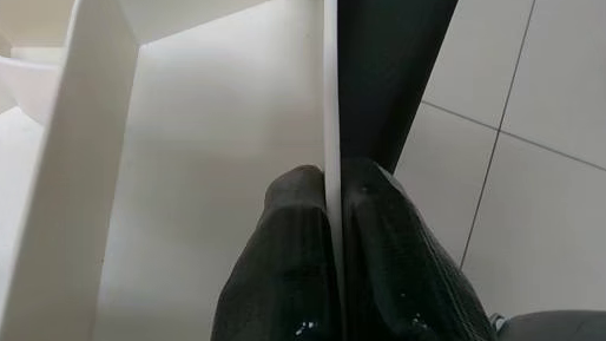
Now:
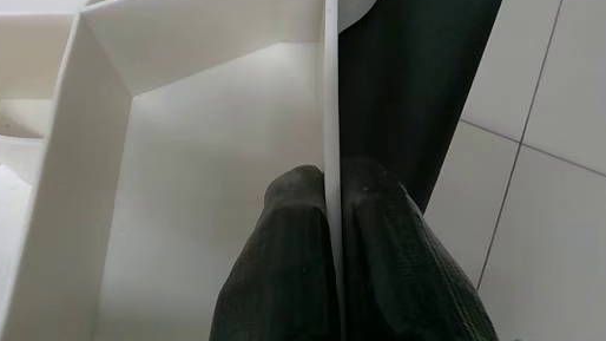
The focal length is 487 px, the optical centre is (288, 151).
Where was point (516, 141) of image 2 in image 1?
[495, 128]
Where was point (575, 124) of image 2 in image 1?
[551, 111]
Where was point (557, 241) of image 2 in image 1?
[534, 225]
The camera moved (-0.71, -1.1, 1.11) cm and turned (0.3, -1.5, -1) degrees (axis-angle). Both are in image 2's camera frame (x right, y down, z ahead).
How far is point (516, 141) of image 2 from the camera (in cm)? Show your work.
Match in image 1: (495, 128)
Lens distortion: small
With the camera's turn undone = (495, 128) rotated by (-0.3, 1.5, 1) degrees = (511, 134)
Shift in y = 134 - 141 = -7 px, too small to triangulate
Estimated depth ≈ 89.2 cm
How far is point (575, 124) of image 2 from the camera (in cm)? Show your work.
Match in image 1: (551, 111)
Lens distortion: small
With the camera's turn undone = (551, 111) rotated by (-0.3, 1.5, 1) degrees = (568, 118)
Shift in x = 568 - 575 = -7 px, too small to triangulate
Estimated depth ≈ 89.1 cm
